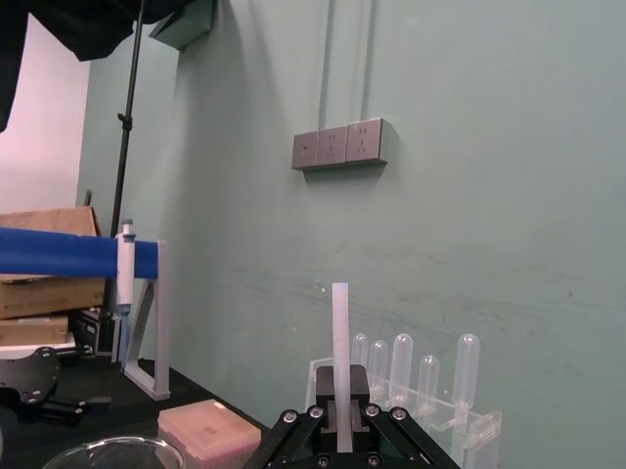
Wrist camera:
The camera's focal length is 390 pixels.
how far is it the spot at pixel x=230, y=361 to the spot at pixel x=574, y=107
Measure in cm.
103.9 cm
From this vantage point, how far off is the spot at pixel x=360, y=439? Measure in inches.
5.6 in
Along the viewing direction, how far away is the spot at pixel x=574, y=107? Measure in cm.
58.8 cm
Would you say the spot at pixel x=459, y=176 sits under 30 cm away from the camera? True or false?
false
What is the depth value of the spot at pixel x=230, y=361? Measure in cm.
115.7 cm
